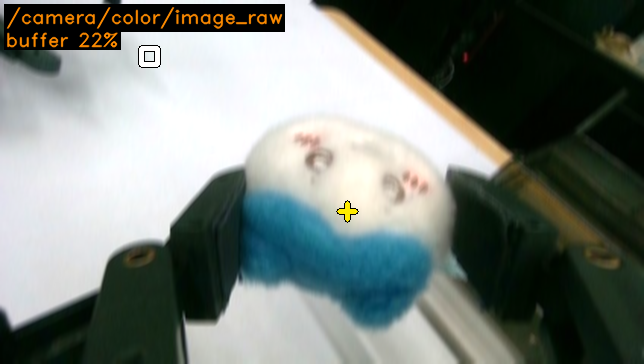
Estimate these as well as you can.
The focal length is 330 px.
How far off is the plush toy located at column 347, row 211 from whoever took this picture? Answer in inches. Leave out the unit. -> 2.7
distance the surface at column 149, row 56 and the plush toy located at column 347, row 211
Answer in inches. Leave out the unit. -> 12.9
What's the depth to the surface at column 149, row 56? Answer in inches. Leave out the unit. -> 12.5
